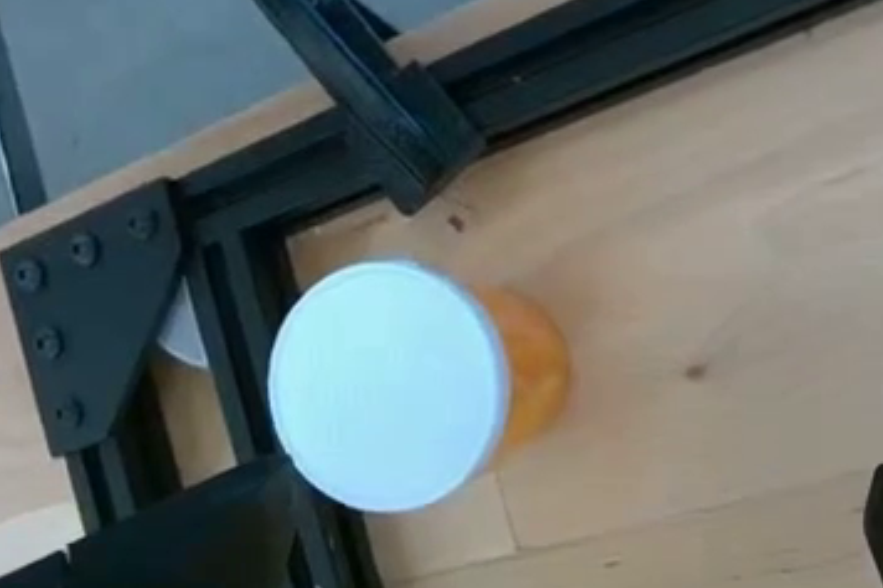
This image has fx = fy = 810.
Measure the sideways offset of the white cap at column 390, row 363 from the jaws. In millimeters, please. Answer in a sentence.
The lateral move that lines the hand up with the white cap at column 390, row 363 is 32 millimeters to the left.
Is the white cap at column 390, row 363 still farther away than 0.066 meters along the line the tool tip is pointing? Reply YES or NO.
NO
